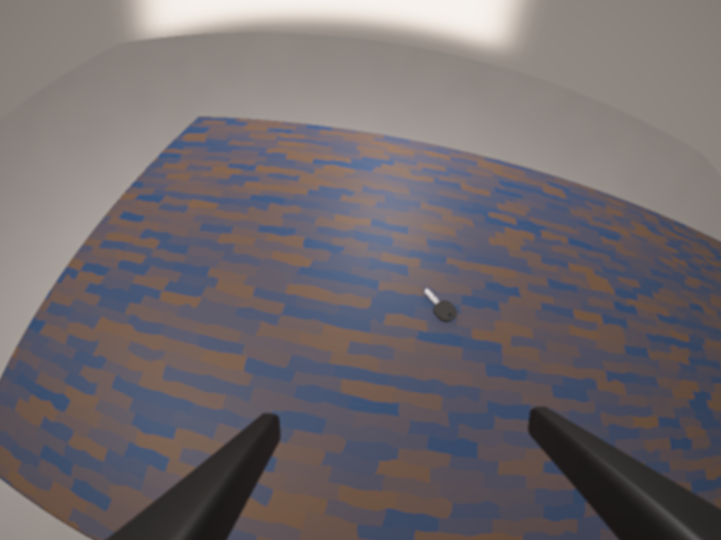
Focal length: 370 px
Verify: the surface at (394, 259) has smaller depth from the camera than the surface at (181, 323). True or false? false
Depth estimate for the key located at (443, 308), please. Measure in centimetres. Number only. 41.0
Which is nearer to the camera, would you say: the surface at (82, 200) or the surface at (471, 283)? surface at (471, 283)
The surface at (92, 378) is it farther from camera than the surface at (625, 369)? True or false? false
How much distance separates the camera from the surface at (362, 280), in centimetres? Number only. 42.9
